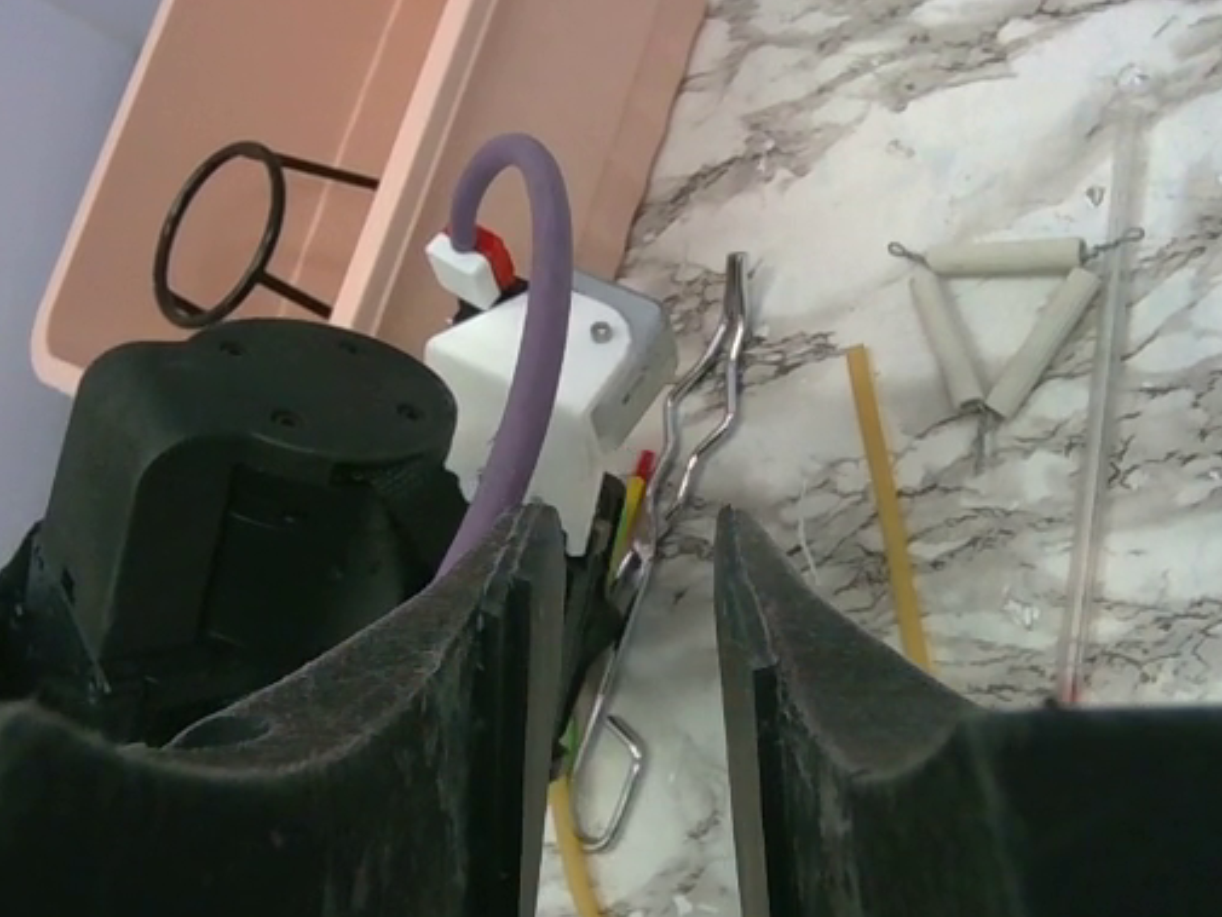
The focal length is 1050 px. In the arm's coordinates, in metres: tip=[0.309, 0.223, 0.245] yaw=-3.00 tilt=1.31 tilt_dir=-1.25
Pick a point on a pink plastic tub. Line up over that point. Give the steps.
Pink plastic tub: at (456, 52)
Going straight down, the gripper lands at: (1069, 686)
Gap right in the picture ≈ -0.127 m
Gap up in the picture ≈ 0.197 m
Picture right, in the arm's axes = (cos(yaw), sin(yaw)) = (cos(-3.00), sin(-3.00)) = (-0.990, -0.141)
Picture up, in the arm's axes = (-sin(yaw), cos(yaw)) = (0.141, -0.990)
Move = gap right × picture right + gap up × picture up = -0.127 × (-0.990, -0.141) + 0.197 × (0.141, -0.990) = (0.154, -0.177) m
Target = tip + move = (0.309, 0.223) + (0.154, -0.177) = (0.463, 0.046) m
Distance to move = √(0.154² + (-0.177)²) = 0.235 m
Lined up already (within 0.02 m)? 0.235 ≥ 0.02, so no
